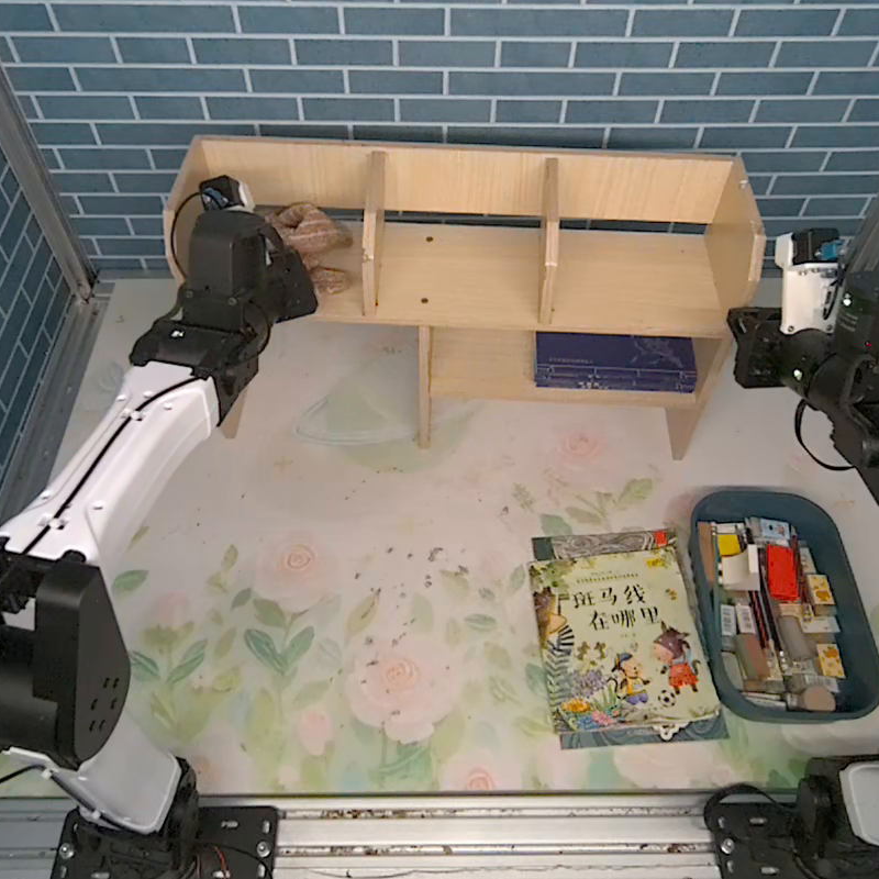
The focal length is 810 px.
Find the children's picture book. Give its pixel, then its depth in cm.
(630, 667), 85.3 cm
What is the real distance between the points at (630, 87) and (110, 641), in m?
0.866
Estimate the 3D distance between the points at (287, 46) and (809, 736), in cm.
95.6
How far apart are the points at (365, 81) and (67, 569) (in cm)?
73.2
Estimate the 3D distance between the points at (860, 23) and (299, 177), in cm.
69.0
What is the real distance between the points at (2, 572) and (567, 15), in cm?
81.7
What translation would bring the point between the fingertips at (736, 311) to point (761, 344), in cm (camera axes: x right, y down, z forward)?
-1.5, 3.4, -10.1
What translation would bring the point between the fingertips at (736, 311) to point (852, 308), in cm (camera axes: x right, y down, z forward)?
1.5, 0.6, -20.0
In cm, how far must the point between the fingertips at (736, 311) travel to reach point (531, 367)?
24.2
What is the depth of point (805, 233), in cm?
70.3
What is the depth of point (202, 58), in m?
0.996
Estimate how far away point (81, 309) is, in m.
1.249
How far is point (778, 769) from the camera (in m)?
0.800
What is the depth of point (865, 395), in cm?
61.1
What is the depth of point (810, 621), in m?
0.868
